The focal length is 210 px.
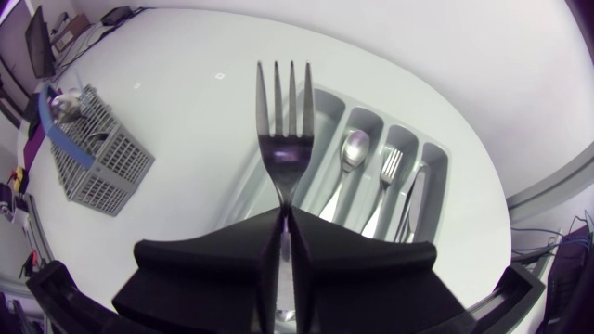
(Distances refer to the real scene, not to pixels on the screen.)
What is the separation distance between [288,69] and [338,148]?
21.2cm

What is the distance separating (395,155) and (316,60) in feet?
0.885

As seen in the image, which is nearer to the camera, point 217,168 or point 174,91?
point 217,168

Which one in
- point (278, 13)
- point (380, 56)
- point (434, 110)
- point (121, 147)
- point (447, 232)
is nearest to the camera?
point (121, 147)

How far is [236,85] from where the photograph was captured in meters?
0.400

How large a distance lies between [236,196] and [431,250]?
24.1 centimetres

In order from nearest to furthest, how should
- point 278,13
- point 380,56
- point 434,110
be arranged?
point 434,110, point 380,56, point 278,13

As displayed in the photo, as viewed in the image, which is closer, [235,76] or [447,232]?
[447,232]

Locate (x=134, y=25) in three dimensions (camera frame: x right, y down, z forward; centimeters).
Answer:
(-66.0, -56.0, 58.5)

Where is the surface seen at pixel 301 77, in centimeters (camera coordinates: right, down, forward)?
(2.6, -16.2, 41.2)

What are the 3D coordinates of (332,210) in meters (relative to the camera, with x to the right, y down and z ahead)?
(0.064, 0.078, 0.295)

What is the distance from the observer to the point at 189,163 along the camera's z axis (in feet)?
1.070

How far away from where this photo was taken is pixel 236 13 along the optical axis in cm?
55.7

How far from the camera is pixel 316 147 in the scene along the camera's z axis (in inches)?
13.32

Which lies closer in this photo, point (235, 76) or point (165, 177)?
point (165, 177)

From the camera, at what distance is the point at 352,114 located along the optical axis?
316 millimetres

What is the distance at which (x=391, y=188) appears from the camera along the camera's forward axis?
30.5 cm

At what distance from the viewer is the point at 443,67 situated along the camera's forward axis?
385mm

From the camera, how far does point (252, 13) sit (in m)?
0.539

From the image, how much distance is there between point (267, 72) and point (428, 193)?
384 mm

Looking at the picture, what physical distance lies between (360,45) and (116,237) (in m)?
0.696

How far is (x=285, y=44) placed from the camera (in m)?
0.462

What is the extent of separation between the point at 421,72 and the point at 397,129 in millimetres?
283
